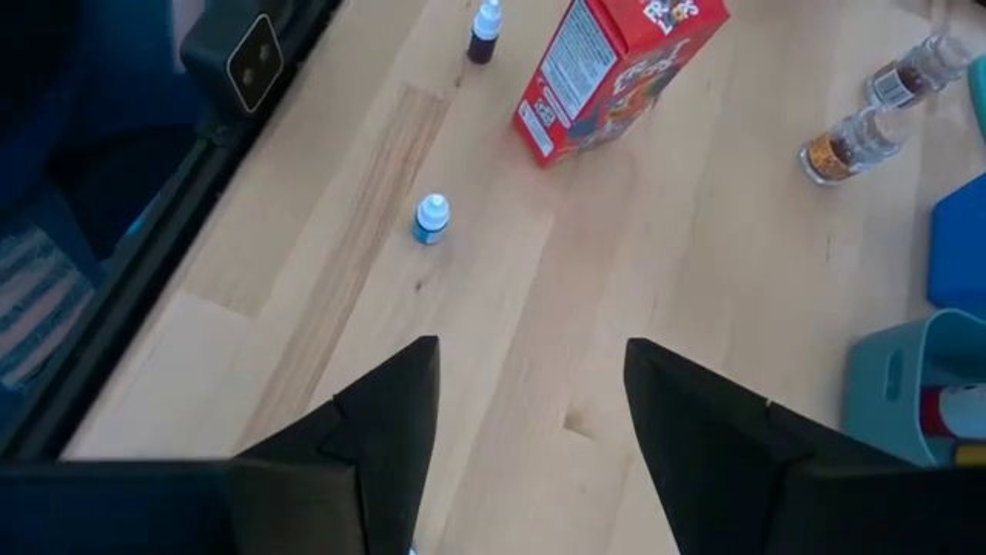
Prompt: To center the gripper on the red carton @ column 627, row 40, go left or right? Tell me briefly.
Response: The red carton is positioned to the gripper's right.

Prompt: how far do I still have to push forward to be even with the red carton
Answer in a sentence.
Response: The approach depth from the fingertips to the red carton is about 15.7 centimetres.

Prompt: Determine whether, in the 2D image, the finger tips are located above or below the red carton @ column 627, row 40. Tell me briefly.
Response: The finger tips appear below the red carton @ column 627, row 40 in the 2D image.

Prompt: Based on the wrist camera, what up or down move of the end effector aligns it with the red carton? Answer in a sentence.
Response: Relative to where the jaws point in the wrist view, the red carton is 7.6 centimetres up.

